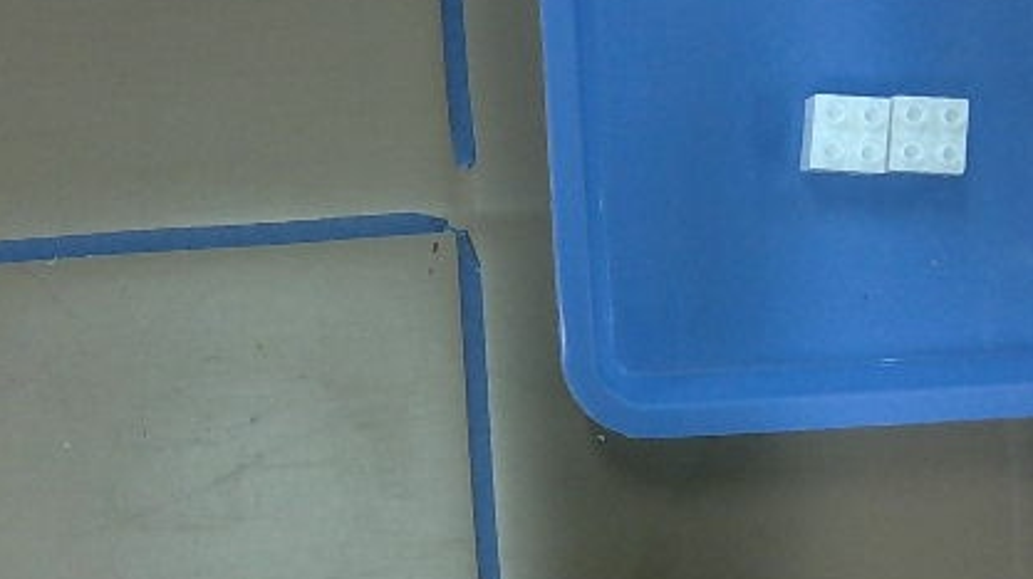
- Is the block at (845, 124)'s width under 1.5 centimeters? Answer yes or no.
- no
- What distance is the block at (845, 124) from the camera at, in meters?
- roughly 0.488 meters
